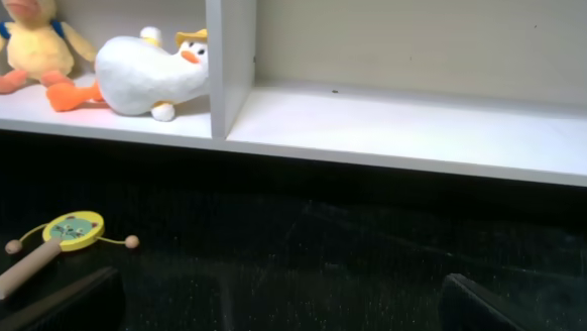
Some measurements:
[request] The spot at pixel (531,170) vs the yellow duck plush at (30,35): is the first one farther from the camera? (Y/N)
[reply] N.
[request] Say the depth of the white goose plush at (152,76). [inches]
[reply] 12.5
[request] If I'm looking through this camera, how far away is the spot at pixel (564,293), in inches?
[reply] 11.8
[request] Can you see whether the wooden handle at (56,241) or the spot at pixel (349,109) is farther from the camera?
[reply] spot at pixel (349,109)
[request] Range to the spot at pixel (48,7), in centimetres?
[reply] 37.9
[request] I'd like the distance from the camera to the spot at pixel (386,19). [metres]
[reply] 0.427
